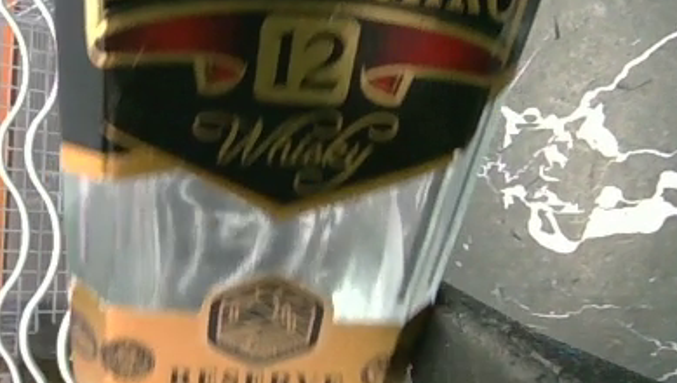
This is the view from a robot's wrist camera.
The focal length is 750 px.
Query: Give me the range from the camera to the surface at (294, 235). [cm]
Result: Roughly 10.6 centimetres.
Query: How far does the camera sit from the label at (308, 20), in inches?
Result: Roughly 3.5 inches.
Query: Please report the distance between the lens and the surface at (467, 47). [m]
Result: Roughly 0.095 metres.
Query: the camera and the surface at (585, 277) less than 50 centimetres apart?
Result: Yes.
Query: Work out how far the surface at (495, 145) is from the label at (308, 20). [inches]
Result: Roughly 9.2 inches.
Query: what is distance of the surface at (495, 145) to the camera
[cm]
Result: Roughly 31.5 centimetres.
